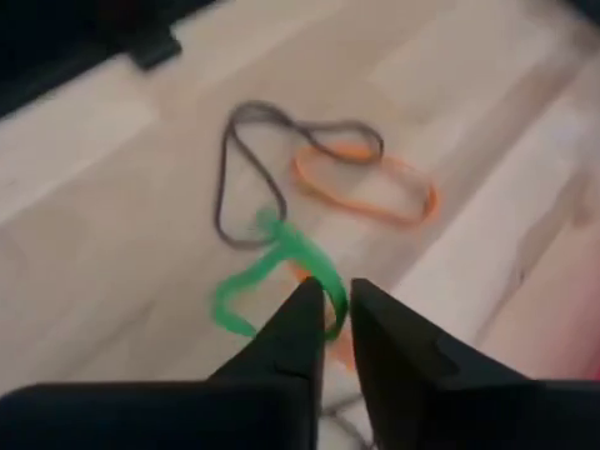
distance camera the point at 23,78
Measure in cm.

I'd estimate 19.3cm.

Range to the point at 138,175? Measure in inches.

Depth: 7.4in.

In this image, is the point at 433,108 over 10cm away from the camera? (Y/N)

Y

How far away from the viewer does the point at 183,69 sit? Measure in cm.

It's 21.4cm away.

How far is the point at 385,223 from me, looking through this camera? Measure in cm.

About 20.2cm from the camera.

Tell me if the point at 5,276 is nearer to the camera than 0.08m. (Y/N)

N

